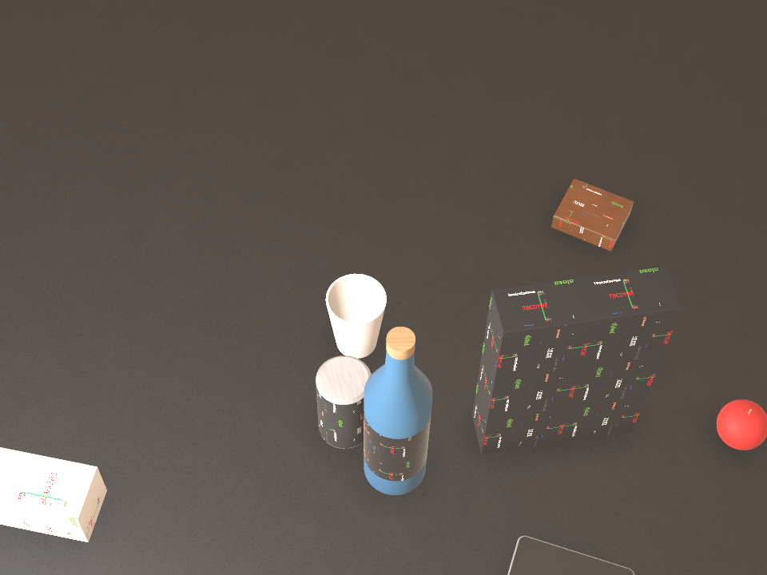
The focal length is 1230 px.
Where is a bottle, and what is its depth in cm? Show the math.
Position in the image: (396, 418)
Edges: (363, 410), (431, 410)
Apparent span = 431 - 363 = 68 px
Actual span ≈ 7.4 cm
Distance from the camera = focal length × actual span / apparent span = 1230 × 7.4 / 68 = 133.9 cm
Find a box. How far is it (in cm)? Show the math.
Position in the image: (592, 214)
Edges: (561, 202), (622, 226)
Apparent span = √((622 - 561)² + (226 - 202)²) = 66 px
Actual span ≈ 9.0 cm
Distance from the camera = focal length × actual span / apparent span = 1230 × 9.0 / 66 = 167.7 cm
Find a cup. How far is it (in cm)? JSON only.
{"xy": [355, 307], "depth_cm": 158.9}
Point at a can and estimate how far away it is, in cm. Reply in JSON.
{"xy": [341, 400], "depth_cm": 142.0}
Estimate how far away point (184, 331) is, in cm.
161.1
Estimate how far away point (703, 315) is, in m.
1.636
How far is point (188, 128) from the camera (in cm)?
180.5
